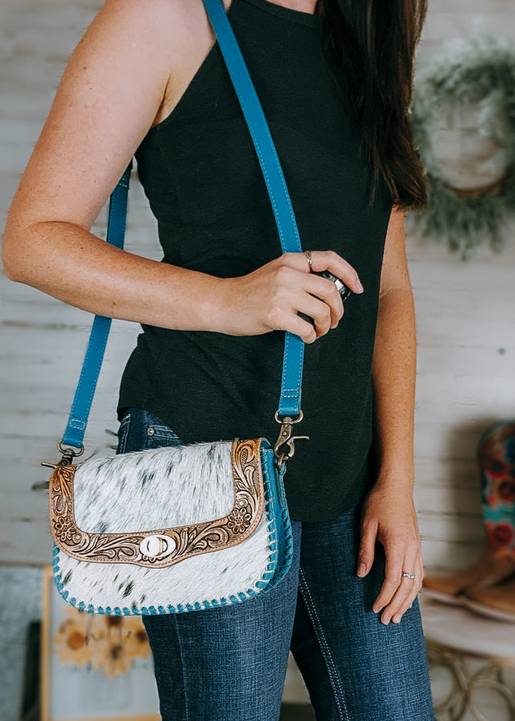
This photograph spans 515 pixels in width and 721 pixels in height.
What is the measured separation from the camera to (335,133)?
0.69 meters

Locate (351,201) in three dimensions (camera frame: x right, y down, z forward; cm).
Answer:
(9, -15, 69)

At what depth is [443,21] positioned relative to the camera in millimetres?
1876

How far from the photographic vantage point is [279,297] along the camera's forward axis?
54cm

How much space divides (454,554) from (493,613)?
0.38 m

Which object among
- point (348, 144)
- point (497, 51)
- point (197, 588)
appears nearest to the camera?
point (197, 588)

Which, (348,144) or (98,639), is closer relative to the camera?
(348,144)

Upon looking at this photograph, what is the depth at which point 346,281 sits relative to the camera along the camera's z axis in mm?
572

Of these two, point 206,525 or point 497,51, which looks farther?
point 497,51

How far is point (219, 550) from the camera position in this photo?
1.85 ft

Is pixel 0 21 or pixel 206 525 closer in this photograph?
pixel 206 525

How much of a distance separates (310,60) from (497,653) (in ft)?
4.12

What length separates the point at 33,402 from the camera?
2002 mm

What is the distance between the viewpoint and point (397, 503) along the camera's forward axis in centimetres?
76

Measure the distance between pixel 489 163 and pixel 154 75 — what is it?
1490 mm

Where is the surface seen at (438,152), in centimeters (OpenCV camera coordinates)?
(47, -54, 192)

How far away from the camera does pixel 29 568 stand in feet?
6.50

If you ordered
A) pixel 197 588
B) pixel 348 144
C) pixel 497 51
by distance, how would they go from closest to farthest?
pixel 197 588 < pixel 348 144 < pixel 497 51

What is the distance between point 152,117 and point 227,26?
106 mm

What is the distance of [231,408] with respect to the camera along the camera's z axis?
638 millimetres

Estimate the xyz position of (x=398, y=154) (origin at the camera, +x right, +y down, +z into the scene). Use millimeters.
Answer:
(143, -209, 752)

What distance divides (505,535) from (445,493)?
24cm

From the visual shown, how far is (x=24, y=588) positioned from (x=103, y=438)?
45cm
